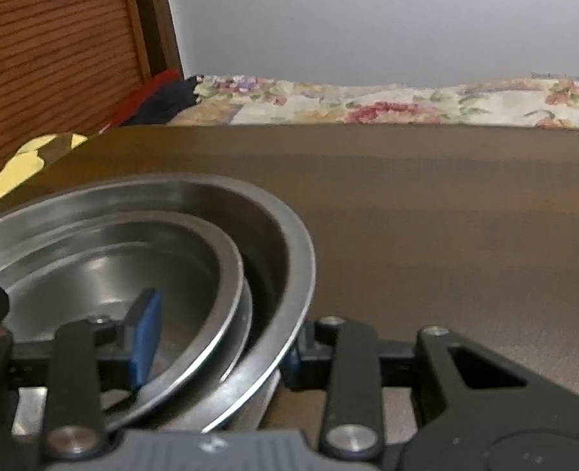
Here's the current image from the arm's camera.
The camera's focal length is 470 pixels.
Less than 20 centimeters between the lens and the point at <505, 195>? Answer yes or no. no
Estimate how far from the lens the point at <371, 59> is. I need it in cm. Depth: 204.3 centimeters.
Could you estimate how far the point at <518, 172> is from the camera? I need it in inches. Roughly 12.9 inches.
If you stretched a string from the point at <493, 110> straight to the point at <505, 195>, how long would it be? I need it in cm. Roughly 95.5 centimeters in a straight line.
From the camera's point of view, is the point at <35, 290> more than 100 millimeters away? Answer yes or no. yes
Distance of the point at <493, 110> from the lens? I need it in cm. Roughly 112.8 centimeters.
